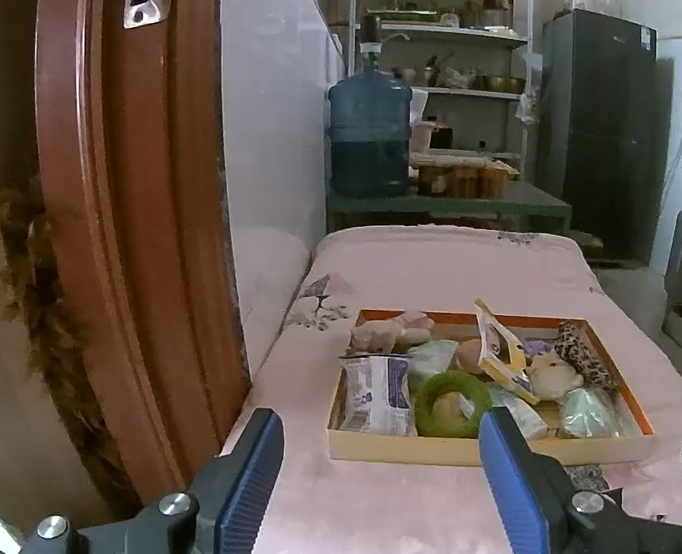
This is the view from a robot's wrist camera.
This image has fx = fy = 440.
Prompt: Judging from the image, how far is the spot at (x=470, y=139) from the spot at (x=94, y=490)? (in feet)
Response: 8.3

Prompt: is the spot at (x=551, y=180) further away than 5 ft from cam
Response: Yep.

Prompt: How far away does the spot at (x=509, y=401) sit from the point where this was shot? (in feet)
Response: 1.2

